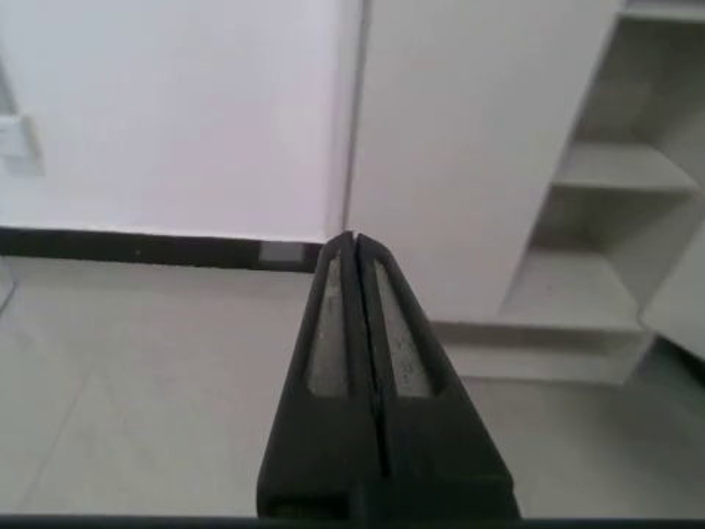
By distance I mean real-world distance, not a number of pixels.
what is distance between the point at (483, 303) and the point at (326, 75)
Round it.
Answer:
38 cm
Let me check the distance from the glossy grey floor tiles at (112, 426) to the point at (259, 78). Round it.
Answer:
52 cm
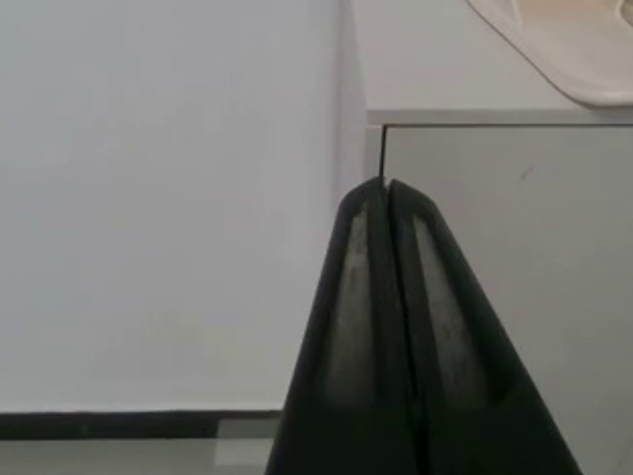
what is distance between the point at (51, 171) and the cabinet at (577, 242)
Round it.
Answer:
49 cm
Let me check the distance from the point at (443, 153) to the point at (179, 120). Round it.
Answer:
34 cm
